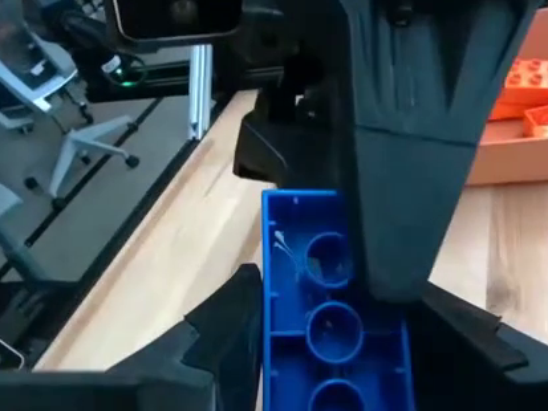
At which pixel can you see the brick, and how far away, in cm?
[331,322], 9.3 cm

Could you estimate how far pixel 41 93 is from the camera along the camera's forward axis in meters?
1.809

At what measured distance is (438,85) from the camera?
8.9cm

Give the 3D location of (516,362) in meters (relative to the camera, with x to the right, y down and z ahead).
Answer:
(0.035, 0.023, 0.060)

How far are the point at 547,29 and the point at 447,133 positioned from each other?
0.364 m

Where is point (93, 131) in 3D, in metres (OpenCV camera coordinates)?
(-0.923, -0.377, 2.276)

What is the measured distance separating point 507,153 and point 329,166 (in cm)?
21.6

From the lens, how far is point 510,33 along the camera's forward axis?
93 millimetres

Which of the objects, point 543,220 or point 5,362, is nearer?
point 543,220

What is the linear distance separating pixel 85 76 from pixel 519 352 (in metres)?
0.735

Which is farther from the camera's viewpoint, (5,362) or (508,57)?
(5,362)

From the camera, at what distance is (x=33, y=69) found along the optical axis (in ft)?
5.868

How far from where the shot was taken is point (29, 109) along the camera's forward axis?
1861 millimetres

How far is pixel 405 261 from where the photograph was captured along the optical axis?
8.5cm

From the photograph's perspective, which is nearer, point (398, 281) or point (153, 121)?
point (398, 281)

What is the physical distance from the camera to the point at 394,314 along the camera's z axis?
93 mm

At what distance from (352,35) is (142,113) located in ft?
8.523

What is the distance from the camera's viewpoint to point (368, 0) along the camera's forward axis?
0.088 meters
